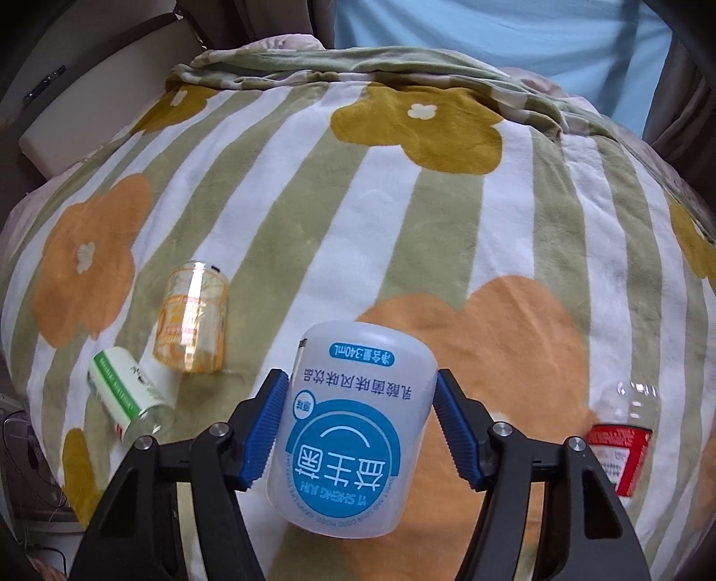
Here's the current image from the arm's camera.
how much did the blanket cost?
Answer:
i can't tell its price from a photo.
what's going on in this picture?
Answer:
a black gripper with blue pads is around a whitish plastic container with blue printing, over a striped, flowered blanket with a few other drink containers lying on it.
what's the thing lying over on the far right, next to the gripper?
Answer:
it's a clear plastic bottle with a red label.
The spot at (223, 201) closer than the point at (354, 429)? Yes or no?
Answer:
No.
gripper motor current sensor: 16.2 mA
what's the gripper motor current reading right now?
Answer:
16.2 mA
